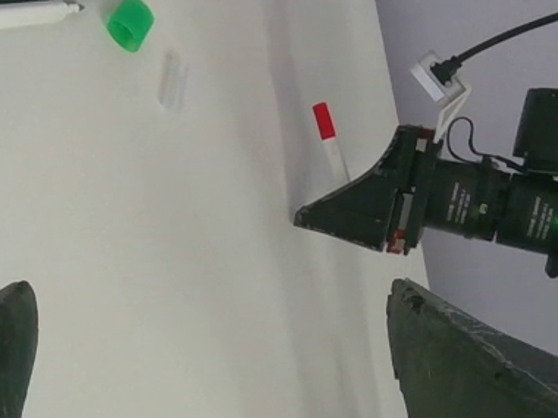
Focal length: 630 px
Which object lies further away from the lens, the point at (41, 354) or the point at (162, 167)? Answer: The point at (162, 167).
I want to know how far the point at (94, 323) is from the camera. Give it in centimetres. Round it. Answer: ~35 cm.
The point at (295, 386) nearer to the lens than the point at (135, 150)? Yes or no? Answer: No.
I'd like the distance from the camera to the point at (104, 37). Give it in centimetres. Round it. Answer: ~40 cm.
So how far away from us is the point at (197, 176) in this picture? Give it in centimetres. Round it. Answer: ~45 cm.
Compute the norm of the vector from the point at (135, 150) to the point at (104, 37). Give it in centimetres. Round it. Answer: ~8 cm.
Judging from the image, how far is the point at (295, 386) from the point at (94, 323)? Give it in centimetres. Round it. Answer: ~21 cm.
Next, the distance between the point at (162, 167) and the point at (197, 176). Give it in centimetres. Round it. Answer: ~4 cm.
